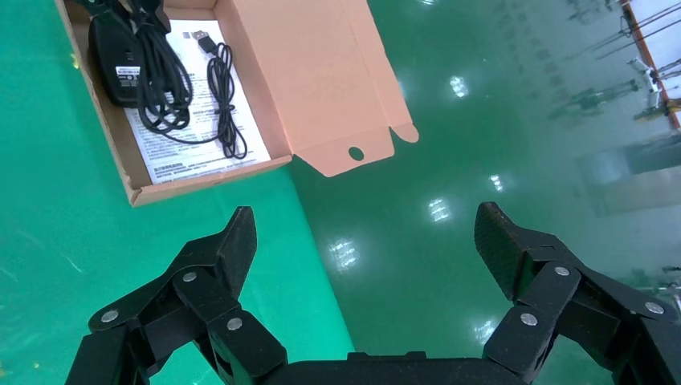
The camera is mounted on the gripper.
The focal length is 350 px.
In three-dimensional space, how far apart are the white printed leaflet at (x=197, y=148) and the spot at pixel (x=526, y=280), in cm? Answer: 40.1 cm
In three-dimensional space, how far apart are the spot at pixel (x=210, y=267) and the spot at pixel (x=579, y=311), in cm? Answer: 10.7 cm
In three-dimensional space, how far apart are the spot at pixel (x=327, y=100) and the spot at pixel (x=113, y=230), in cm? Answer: 30.0 cm
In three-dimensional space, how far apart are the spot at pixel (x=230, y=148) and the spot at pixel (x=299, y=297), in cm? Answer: 21.5 cm
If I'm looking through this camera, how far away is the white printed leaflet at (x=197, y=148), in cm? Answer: 42.5 cm
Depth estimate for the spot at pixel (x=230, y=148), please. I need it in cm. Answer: 45.0 cm
